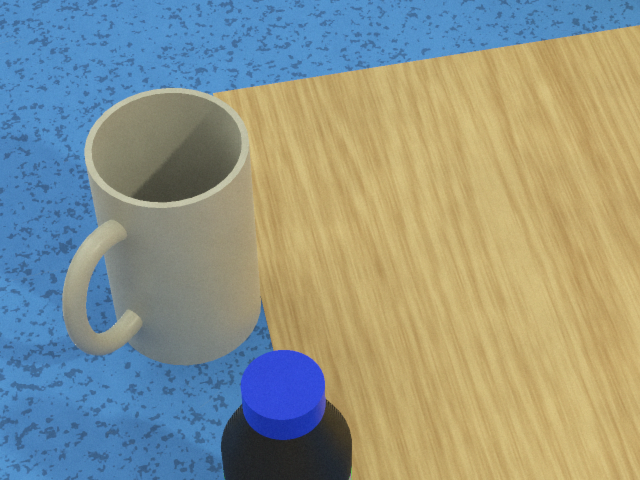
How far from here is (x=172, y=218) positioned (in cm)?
62.0

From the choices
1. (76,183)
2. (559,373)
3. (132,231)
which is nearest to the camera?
(132,231)

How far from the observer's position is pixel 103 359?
70.3 cm

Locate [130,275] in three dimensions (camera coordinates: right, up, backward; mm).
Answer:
(-83, -15, -657)

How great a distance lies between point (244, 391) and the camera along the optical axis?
1.753ft

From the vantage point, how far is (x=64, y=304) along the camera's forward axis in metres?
0.631

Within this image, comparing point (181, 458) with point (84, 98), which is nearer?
point (181, 458)

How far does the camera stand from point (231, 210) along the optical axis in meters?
0.636

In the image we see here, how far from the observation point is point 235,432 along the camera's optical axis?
0.554 m

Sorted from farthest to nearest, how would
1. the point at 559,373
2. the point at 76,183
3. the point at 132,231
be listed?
the point at 76,183 > the point at 559,373 > the point at 132,231

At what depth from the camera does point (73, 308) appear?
63.0 centimetres

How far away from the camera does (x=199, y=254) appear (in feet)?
2.104

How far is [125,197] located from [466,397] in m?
0.184

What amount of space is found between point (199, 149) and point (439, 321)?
0.140 meters

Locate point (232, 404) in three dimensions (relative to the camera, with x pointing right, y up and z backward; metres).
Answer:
(-0.040, -0.075, -0.686)

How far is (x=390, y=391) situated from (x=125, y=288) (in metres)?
0.129

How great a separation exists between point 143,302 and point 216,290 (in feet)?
0.109

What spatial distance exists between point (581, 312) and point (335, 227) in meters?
0.128

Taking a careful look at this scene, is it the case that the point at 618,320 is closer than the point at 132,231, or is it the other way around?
the point at 132,231

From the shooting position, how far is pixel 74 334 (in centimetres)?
64.3

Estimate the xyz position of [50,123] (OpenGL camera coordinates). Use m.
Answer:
(-0.143, 0.062, -0.802)

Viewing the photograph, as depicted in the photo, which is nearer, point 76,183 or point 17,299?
point 17,299

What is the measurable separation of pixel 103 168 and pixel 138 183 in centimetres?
3.4
